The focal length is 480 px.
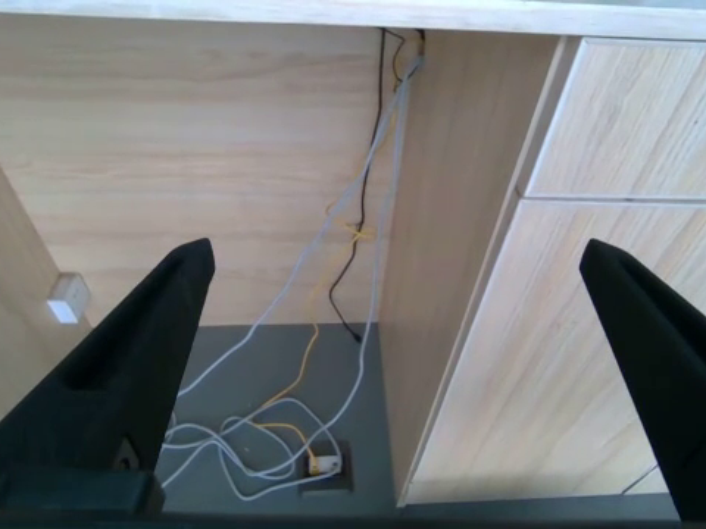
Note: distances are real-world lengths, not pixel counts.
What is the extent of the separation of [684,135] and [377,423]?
35.84 inches

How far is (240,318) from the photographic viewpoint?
128.3 centimetres

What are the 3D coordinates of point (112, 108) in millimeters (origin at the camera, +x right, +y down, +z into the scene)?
(-411, -267, 876)

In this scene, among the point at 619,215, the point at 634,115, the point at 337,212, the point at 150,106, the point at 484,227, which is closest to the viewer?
the point at 634,115

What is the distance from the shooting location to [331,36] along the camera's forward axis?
31.46 inches

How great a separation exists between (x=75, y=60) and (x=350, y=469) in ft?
3.021

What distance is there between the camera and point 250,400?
45.74 inches

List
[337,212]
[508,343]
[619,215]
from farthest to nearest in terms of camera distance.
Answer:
[337,212]
[508,343]
[619,215]

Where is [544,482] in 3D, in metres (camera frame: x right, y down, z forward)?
(0.345, 0.393, 0.873)

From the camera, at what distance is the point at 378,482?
1049mm

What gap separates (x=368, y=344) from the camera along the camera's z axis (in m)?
1.254

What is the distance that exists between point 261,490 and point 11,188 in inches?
30.38

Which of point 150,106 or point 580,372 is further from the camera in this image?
point 150,106

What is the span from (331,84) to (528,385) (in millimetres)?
574

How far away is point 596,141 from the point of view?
1.212ft

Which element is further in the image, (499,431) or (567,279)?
(499,431)

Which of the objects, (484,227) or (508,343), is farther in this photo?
(508,343)

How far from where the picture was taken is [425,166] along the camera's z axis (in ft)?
2.402

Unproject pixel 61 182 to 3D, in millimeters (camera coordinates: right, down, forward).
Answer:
(-558, -155, 978)

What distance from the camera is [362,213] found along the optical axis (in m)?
1.045

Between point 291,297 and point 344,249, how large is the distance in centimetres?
20.9

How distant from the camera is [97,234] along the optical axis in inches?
42.15

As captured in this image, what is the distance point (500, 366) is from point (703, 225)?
260 millimetres
